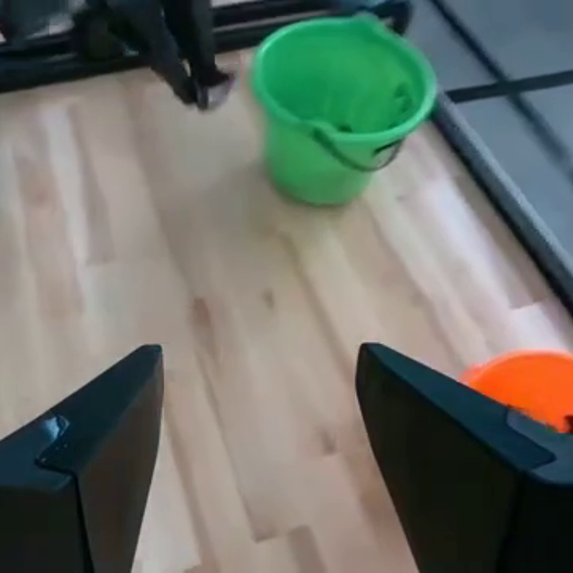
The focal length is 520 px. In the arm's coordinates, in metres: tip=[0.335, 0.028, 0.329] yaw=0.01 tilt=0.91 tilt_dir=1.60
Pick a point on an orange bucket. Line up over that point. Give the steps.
Orange bucket: at (554, 387)
Spot straight below the gripper: (250, 536)
Gap right in the image ≈ 0.223 m
Gap up in the image ≈ 0.089 m
Image right, in the arm's axes = (cos(yaw), sin(yaw)) = (cos(0.01), sin(0.01)) = (1.000, 0.010)
Image up, in the arm's axes = (-sin(yaw), cos(yaw)) = (-0.010, 1.000)
Move = gap right · image right + gap up · image up = 0.223 · (1.000, 0.010) + 0.089 · (-0.010, 1.000) = (0.222, 0.091) m
Goal = tip + move = (0.335, 0.028) + (0.222, 0.091) = (0.557, 0.119) m
Length of the move = √(0.222² + 0.091²) = 0.240 m
Lined up already (within 0.02 m)? 0.240 ≥ 0.02, so no
